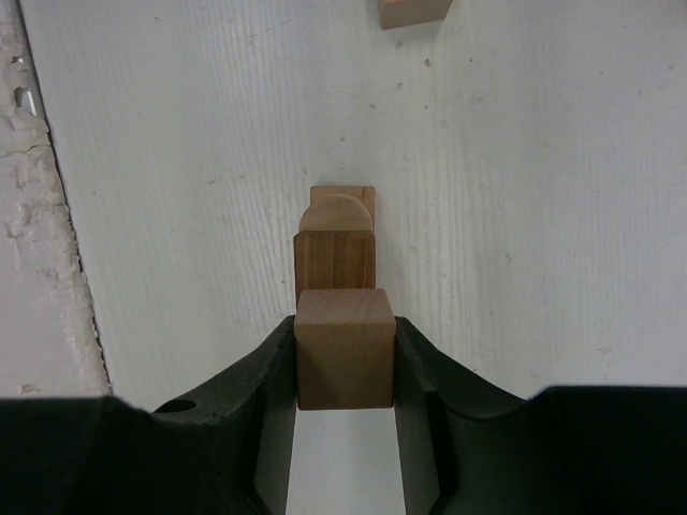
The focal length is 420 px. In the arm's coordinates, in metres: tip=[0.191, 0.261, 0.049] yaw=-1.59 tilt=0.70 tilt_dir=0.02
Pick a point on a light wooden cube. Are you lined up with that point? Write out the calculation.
Light wooden cube: pixel (345, 327)
Spot straight below the gripper: (348, 314)
Error right in the image: about 0.000 m
Error up in the image: about 0.004 m
Image right, in the arm's axes = (cos(yaw), sin(yaw)) = (cos(-1.59), sin(-1.59)) = (-0.019, -1.000)
Image up, in the arm's axes = (-sin(yaw), cos(yaw)) = (1.000, -0.019)
Move = error right * image right + error up * image up = 0.000 * (-0.019, -1.000) + 0.004 * (1.000, -0.019) = (0.004, 0.000) m
New position = tip + move = (0.191, 0.261) + (0.004, 0.000) = (0.195, 0.261) m
Length of the move = sqrt(0.004^2 + 0.000^2) = 0.004 m
Lined up (within 0.02 m)? 0.004 < 0.02, so yes
